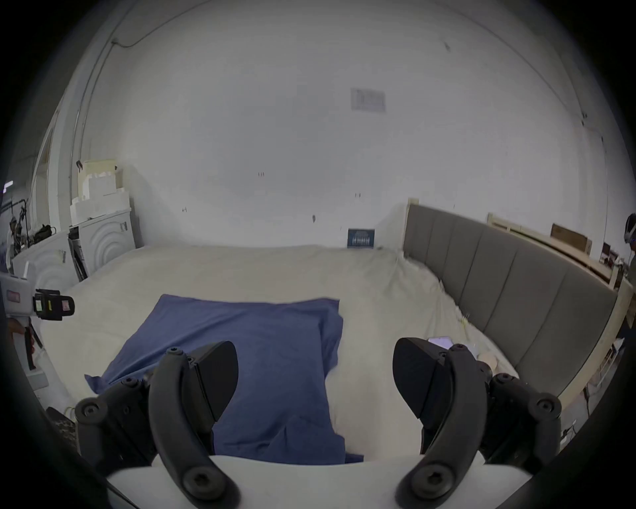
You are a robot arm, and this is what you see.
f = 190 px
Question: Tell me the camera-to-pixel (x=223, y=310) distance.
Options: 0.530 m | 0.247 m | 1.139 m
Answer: 0.530 m

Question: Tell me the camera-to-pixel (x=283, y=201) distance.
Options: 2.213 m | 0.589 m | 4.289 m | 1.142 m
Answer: 1.142 m

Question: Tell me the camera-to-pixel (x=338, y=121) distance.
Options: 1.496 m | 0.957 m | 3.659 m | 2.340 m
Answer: 0.957 m

